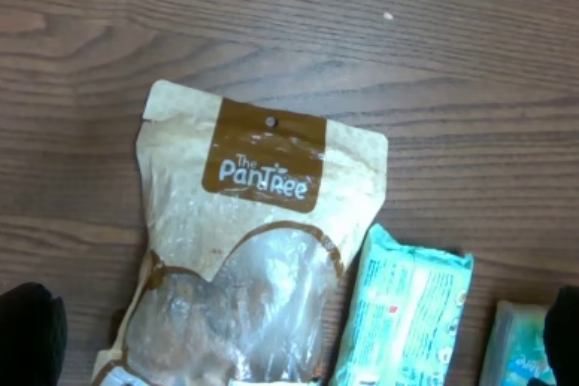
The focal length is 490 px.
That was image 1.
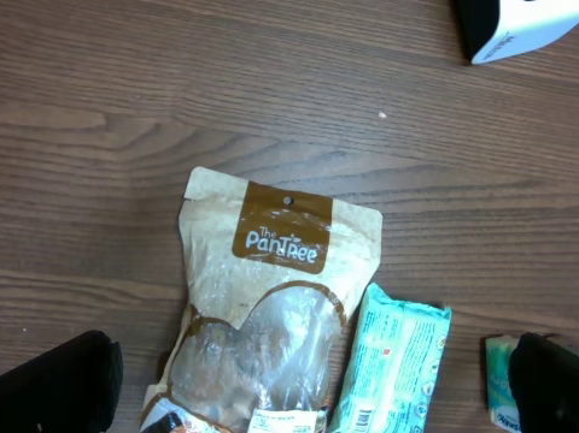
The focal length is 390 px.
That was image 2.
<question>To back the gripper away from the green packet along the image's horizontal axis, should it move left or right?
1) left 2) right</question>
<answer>1) left</answer>
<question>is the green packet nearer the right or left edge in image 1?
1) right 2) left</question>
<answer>1) right</answer>
